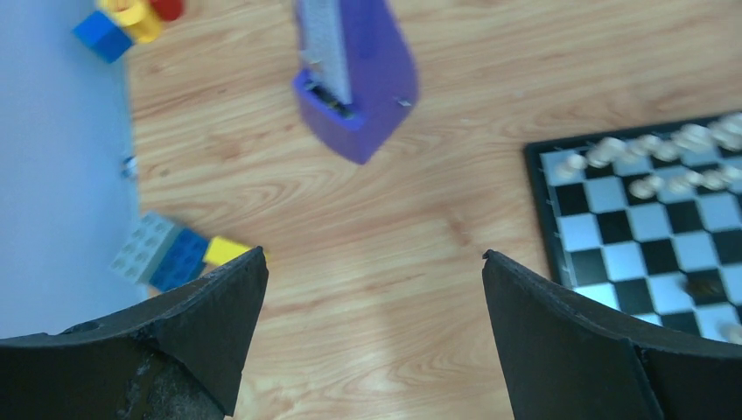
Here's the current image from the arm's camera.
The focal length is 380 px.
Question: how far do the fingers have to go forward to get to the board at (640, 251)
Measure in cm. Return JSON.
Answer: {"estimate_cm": 10.8}

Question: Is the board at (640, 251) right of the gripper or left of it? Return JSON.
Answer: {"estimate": "right"}

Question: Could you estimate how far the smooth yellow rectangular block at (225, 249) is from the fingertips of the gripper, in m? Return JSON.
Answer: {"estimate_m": 0.256}

